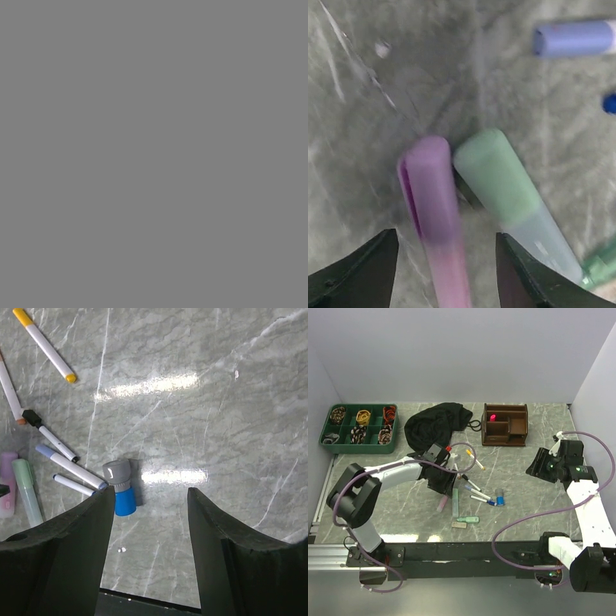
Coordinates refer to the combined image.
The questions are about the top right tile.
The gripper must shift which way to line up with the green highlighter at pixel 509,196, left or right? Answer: Right.
